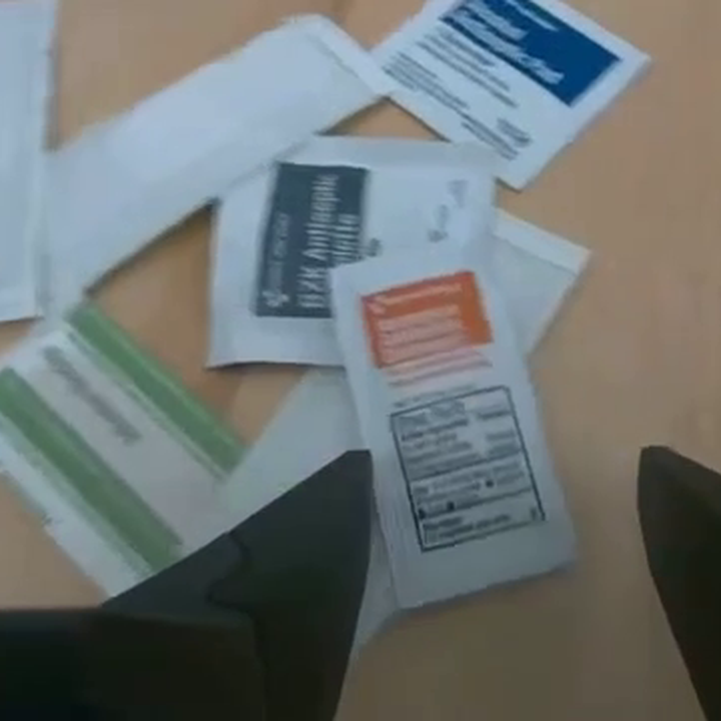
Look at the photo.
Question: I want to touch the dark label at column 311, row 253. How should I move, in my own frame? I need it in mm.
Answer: left 38, up 31, forward 33

